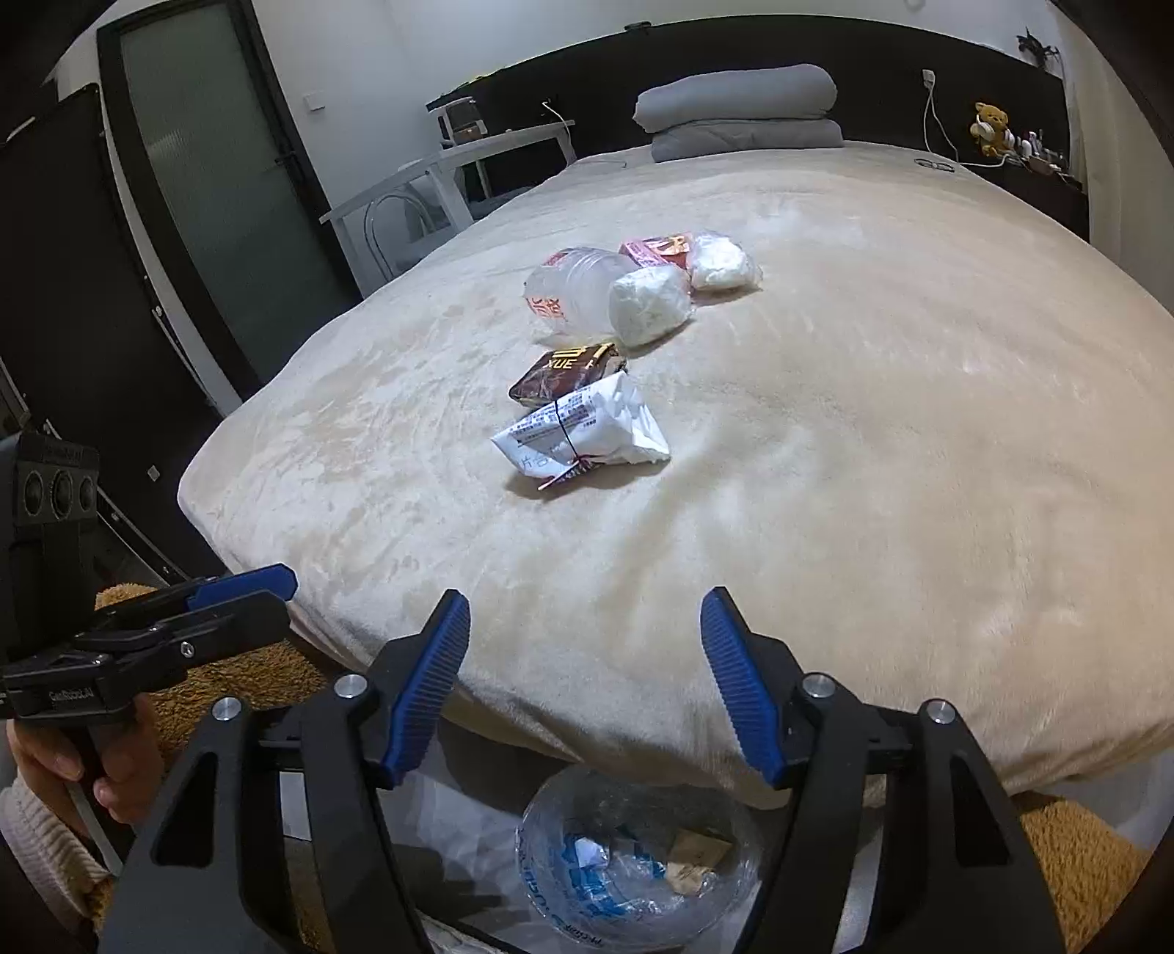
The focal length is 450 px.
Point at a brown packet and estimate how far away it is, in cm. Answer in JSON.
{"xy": [569, 370], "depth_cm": 26.5}
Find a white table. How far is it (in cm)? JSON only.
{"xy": [447, 175], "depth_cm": 102.1}
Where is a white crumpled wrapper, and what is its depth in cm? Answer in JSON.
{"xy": [582, 434], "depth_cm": 22.2}
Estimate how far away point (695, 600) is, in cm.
17.9
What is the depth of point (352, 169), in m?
1.330
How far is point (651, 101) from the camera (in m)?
1.055
